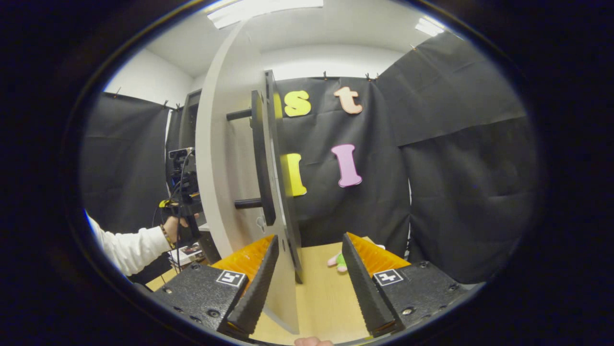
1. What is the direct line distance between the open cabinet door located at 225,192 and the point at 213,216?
0.023 m
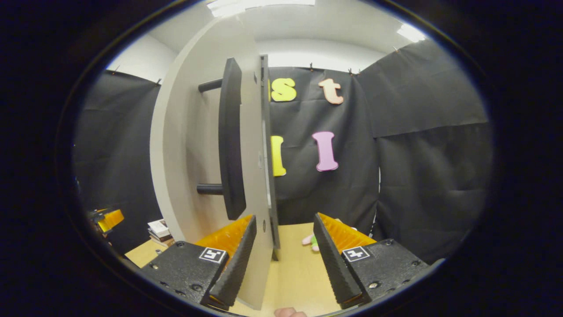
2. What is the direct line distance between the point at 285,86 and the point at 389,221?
1.449 m
